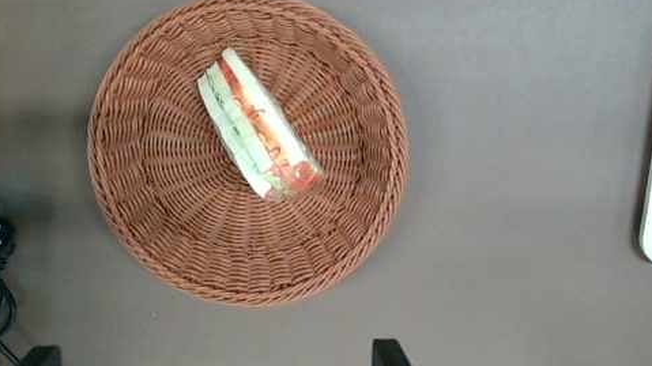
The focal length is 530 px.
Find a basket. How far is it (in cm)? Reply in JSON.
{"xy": [149, 229], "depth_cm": 51.9}
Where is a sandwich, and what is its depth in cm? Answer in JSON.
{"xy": [260, 125], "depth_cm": 42.9}
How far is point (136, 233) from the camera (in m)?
0.51
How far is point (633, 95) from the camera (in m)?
0.53
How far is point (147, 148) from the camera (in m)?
0.52
